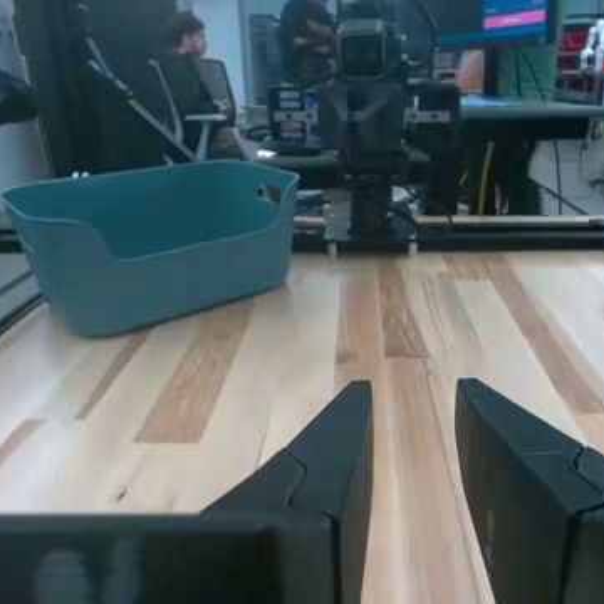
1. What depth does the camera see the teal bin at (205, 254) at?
52.9 centimeters
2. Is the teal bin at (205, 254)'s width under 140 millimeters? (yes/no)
no
